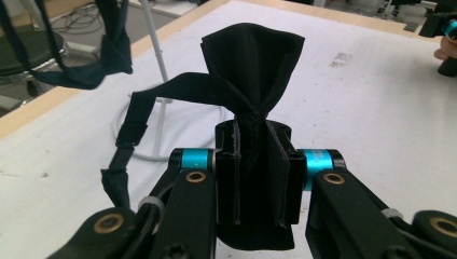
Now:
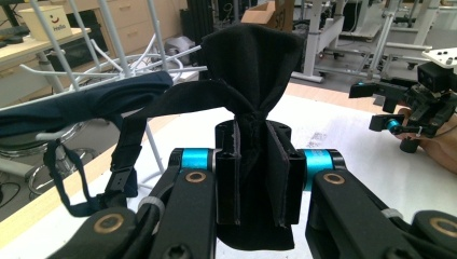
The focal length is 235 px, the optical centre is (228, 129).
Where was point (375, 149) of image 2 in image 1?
[409, 71]
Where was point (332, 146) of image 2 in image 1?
[359, 67]
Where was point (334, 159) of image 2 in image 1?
on the gripper
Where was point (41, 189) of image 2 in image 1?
hidden
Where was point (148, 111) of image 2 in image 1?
moved
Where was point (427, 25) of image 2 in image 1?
out of view
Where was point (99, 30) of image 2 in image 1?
out of view
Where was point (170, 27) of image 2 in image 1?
out of view
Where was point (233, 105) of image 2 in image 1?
on the gripper
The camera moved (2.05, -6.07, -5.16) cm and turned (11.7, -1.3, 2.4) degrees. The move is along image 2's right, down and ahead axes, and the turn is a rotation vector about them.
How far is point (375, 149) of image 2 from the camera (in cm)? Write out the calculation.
In image 1: (409, 71)
Lens distortion: small
Without the rotation = (409, 71) rotated by (-11.7, 1.3, -2.4) degrees = (410, 112)
Shift in y = 112 - 149 = -37 px
Pixels from centre = 112 - 129 = -17 px
Depth = (focal length * move down - pixels from centre * move ahead) / shift = (235 * (-6.07) - (-17) * (-5.16)) / (-37) = (-1426.45 - 87.72) / (-37) = -1514.17 / (-37) = 40.9 cm
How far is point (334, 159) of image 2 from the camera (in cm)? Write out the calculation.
In image 1: it moves with the camera, so can't triangulate
Depth: about 7.9 cm
